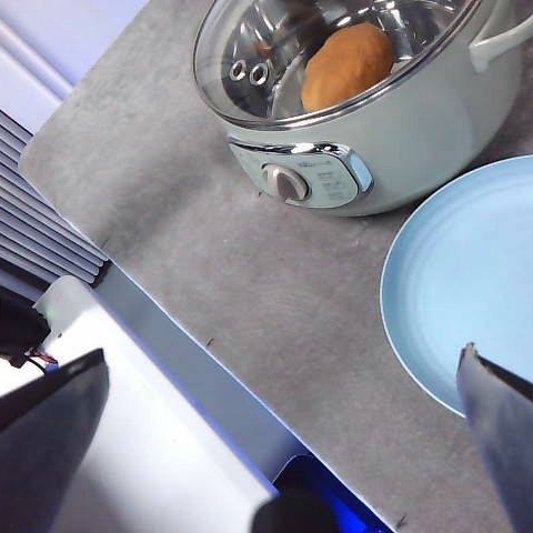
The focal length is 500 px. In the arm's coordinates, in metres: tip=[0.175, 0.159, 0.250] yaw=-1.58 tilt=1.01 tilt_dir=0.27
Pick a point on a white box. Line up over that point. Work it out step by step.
White box: at (144, 445)
Where the gripper would land: (435, 497)
Offset right in the image ~ -0.239 m
Offset up in the image ~ 0.054 m
Image right, in the arm's axes = (cos(yaw), sin(yaw)) = (cos(-1.58), sin(-1.58)) = (-0.009, -1.000)
Image up, in the arm's axes = (-sin(yaw), cos(yaw)) = (1.000, -0.009)
Move = offset right * image right + offset up * image up = -0.239 * (-0.009, -1.000) + 0.054 * (1.000, -0.009) = (0.056, 0.239) m
Goal = tip + move = (0.175, 0.159) + (0.056, 0.239) = (0.231, 0.398) m
Distance to move = sqrt(0.056**2 + 0.239**2) = 0.245 m
Lined up to begin with (within 0.02 m)? 0.245 >= 0.02, so no
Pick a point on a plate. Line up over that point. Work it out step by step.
Plate: at (521, 279)
Where the gripper would land: (435, 497)
Offset right in the image ~ 0.083 m
Offset up in the image ~ 0.133 m
Image right, in the arm's axes = (cos(yaw), sin(yaw)) = (cos(-1.58), sin(-1.58)) = (-0.009, -1.000)
Image up, in the arm's axes = (-sin(yaw), cos(yaw)) = (1.000, -0.009)
Move = offset right * image right + offset up * image up = 0.083 * (-0.009, -1.000) + 0.133 * (1.000, -0.009) = (0.132, -0.084) m
Goal = tip + move = (0.175, 0.159) + (0.132, -0.084) = (0.307, 0.075) m
Distance to move = sqrt(0.132**2 + (-0.084)**2) = 0.156 m
Lined up to begin with (within 0.02 m)? 0.156 >= 0.02, so no
